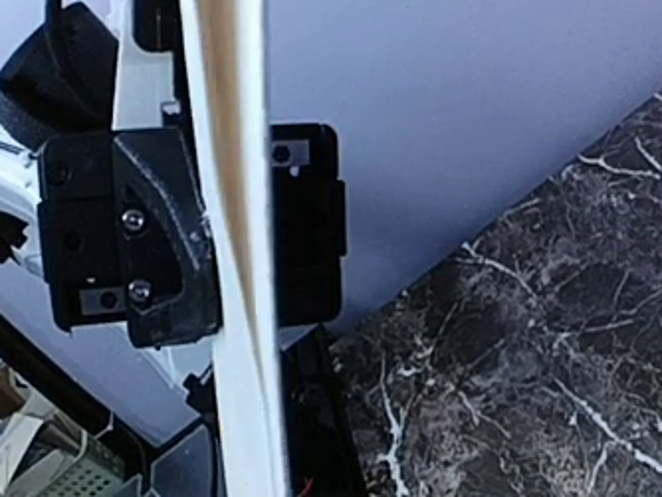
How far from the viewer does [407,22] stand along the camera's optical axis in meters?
0.68

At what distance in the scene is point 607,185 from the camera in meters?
0.63

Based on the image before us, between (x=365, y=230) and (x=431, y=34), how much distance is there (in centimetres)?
22.7

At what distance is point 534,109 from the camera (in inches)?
28.90

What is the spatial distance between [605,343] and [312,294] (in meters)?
0.34

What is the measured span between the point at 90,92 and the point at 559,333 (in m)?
0.41

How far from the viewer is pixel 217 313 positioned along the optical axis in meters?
0.14

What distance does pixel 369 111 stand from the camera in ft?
2.33

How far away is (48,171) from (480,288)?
516 millimetres

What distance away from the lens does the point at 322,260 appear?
0.759 feet

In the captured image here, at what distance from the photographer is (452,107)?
72.1 cm

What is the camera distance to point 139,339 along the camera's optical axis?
0.645 feet

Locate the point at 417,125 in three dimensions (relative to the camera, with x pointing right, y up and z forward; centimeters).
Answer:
(9.2, 13.3, 72.2)

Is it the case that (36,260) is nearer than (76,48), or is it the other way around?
(76,48)

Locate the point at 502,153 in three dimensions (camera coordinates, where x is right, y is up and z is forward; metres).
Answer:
(0.193, 0.108, 0.748)

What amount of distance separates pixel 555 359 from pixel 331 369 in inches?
10.87

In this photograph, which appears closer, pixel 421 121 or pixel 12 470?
pixel 421 121

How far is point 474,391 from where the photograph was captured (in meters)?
0.55

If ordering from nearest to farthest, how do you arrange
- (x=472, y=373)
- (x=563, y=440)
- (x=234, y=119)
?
1. (x=234, y=119)
2. (x=563, y=440)
3. (x=472, y=373)

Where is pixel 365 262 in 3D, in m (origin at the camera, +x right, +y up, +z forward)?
(0.040, -0.016, 0.773)

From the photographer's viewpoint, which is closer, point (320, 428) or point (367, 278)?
point (320, 428)

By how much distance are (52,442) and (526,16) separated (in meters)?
0.76

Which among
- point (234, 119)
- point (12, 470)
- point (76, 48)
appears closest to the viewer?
point (234, 119)
